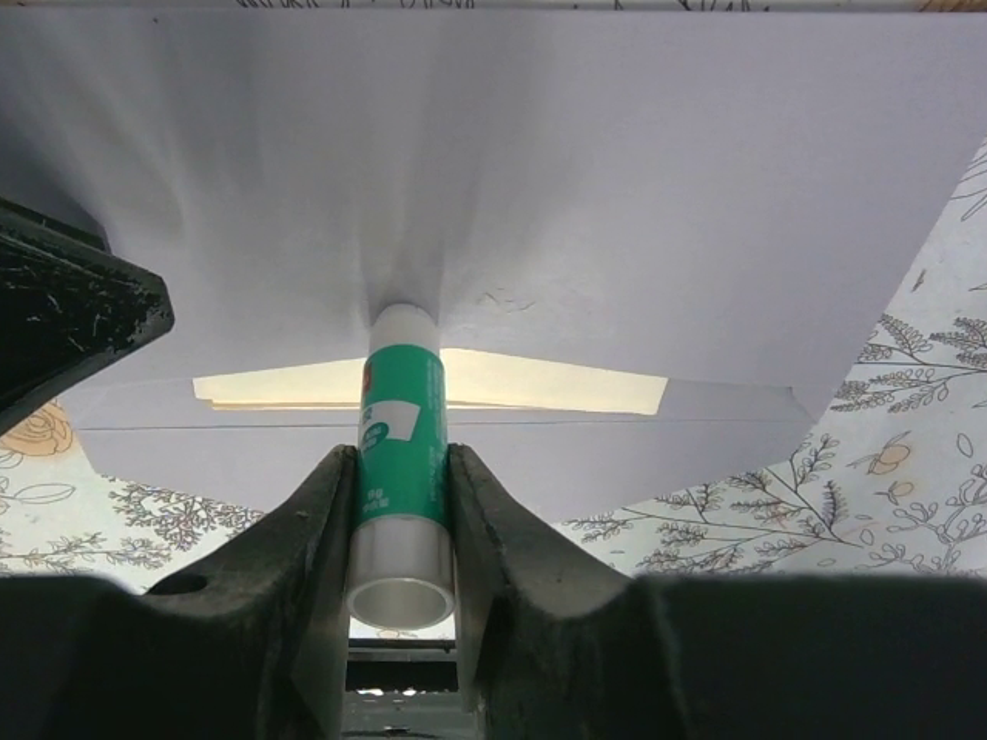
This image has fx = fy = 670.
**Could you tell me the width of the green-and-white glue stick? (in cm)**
1.7cm

